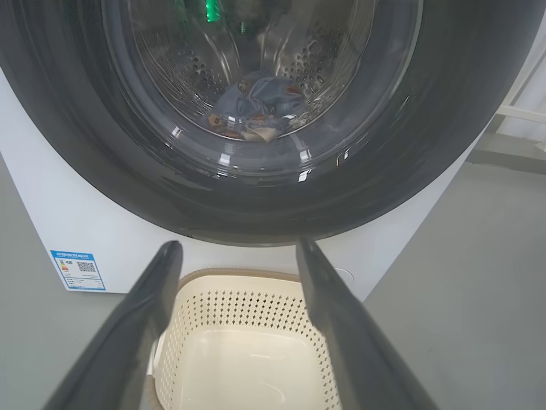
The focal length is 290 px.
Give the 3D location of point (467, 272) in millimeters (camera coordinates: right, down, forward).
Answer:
(491, 170, 756)

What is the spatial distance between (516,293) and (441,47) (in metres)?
0.73

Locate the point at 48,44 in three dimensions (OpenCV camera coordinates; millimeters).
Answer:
(-199, -143, 225)

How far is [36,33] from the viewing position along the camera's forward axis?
8.40 inches

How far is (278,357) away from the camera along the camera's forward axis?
51.4 centimetres

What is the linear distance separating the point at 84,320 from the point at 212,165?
1.229 ft

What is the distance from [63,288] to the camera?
50.4 centimetres

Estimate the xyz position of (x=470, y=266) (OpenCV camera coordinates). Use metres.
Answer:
(0.511, 0.161, 0.775)

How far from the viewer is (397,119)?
1.023 ft

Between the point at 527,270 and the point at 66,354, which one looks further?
the point at 527,270

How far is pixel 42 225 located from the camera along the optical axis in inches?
14.92

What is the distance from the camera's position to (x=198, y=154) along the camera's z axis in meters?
0.35

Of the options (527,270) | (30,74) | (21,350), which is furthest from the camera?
(527,270)

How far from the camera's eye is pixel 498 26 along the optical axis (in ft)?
0.80

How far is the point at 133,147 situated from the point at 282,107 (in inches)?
9.37

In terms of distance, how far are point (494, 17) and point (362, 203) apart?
0.697ft

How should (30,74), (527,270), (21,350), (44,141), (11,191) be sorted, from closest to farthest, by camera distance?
(30,74)
(44,141)
(21,350)
(11,191)
(527,270)

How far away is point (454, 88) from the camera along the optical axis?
11.06 inches

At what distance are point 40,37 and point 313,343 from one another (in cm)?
57.0

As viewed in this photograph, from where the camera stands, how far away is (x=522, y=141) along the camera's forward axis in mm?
1453

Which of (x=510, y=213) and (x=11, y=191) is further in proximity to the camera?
(x=510, y=213)

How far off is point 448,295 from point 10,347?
2.847ft

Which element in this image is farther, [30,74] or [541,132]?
[541,132]
